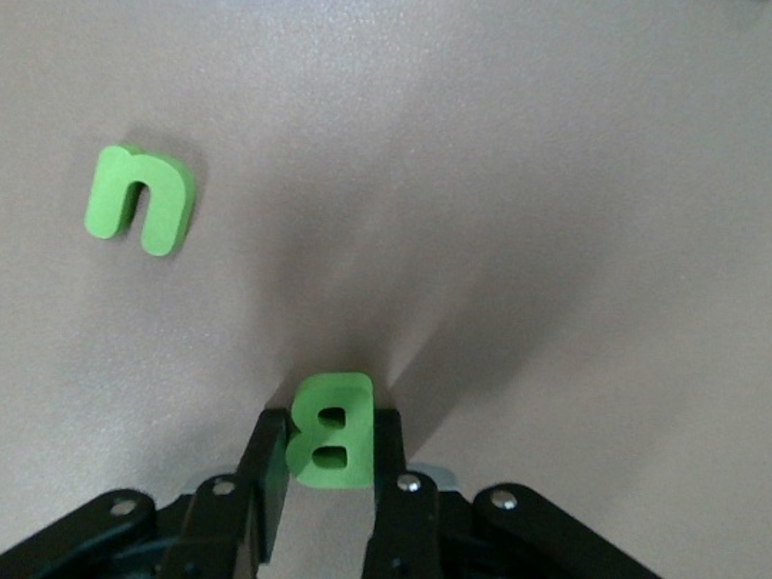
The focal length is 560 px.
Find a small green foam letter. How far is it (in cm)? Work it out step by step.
Position in the image: (126, 167)
Opposite edges: (93, 184), (190, 214)
Apparent size = sqrt((190 - 93)^2 + (214 - 184)^2) = 102 px
True size ≈ 2.4 cm
Depth = focal length * true size / apparent size = 560 * 2.4 / 102 = 13.2 cm
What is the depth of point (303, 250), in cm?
14.5
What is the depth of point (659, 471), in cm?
15.9
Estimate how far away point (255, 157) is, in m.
0.140
